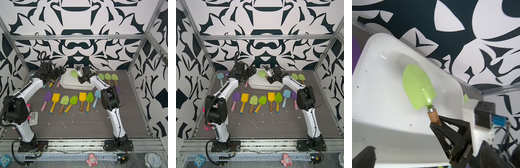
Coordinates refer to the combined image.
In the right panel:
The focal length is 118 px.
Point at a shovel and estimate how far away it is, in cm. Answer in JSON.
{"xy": [418, 89], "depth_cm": 24.7}
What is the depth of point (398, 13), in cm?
30.9
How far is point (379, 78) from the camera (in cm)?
29.4
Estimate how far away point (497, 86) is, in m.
0.72
